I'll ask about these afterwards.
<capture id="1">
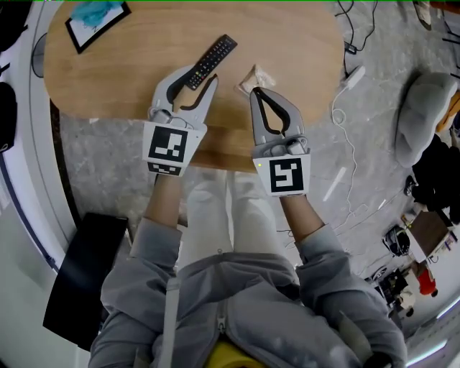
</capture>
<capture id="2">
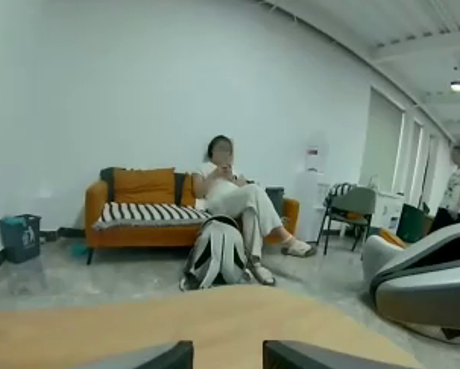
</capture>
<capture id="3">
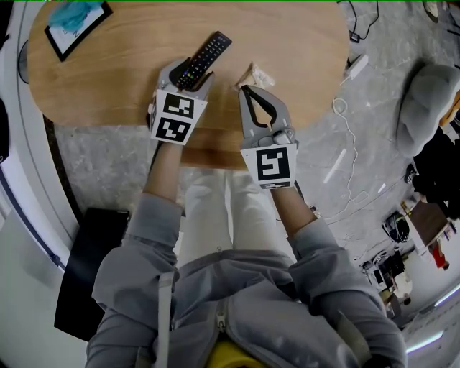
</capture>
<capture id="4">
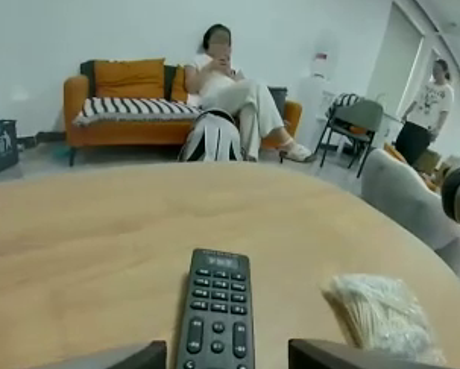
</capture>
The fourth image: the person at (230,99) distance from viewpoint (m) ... 1.6
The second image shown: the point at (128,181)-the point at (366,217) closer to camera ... point at (128,181)
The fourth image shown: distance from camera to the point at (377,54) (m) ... 2.8
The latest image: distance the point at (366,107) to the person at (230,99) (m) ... 1.3
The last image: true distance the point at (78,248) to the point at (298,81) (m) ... 2.8
